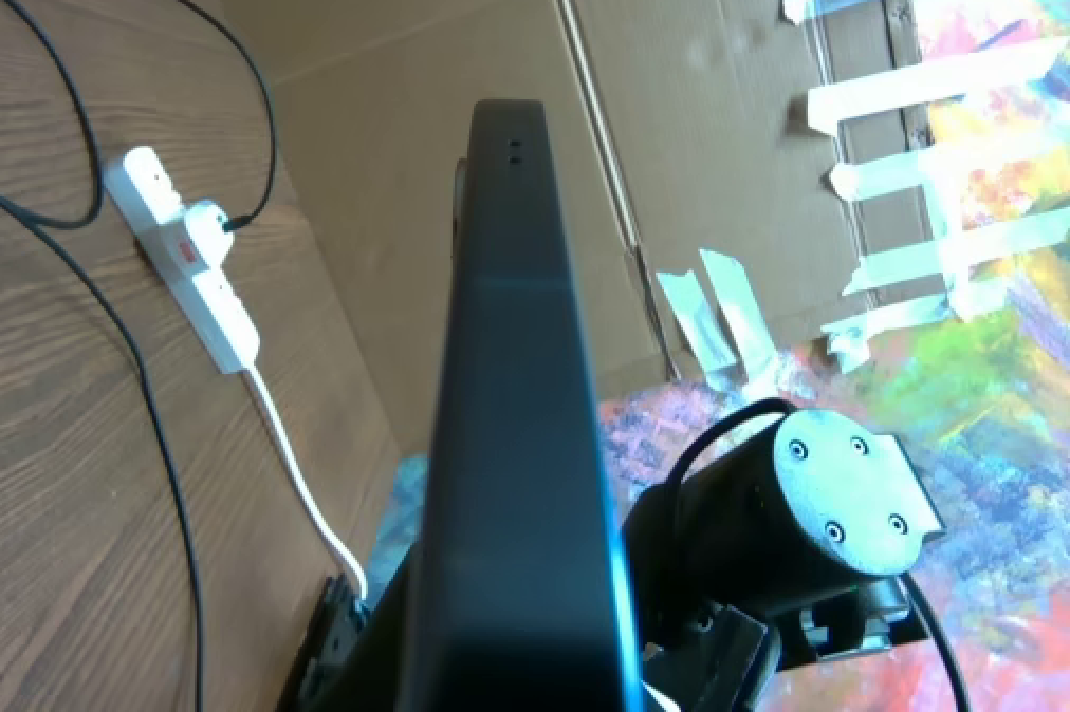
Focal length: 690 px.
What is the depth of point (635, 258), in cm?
100.5
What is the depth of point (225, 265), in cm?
69.5
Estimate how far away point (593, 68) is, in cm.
93.1
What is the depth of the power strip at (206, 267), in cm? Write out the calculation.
Real size ≈ 20.2 cm
Endpoints: (133, 149), (257, 350)
Size in pixels = √((257 − 133)² + (350 − 149)²) = 236 px
Distance = focal length × real size / size in pixels = 690 × 20.2 / 236 = 59.1 cm
